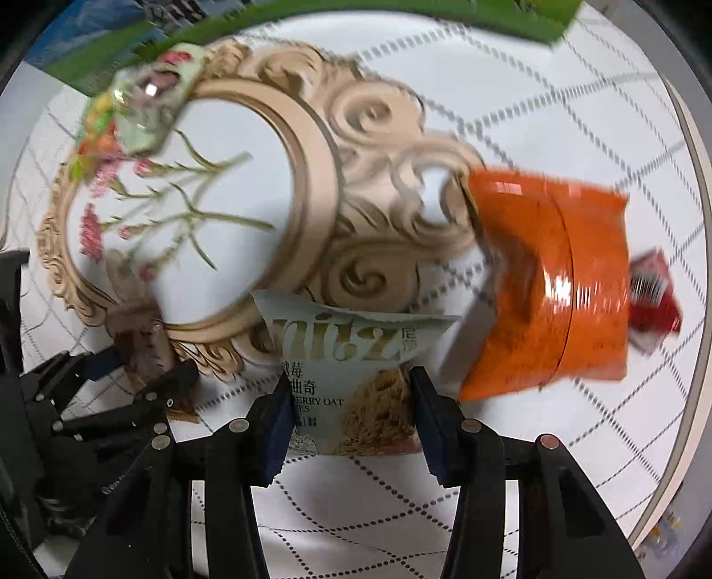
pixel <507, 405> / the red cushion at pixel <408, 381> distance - Can't see any red cushion
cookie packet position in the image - <352, 383>
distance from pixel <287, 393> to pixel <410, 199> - 9.4 cm
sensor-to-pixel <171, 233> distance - 12.5 cm
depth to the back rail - Not visible
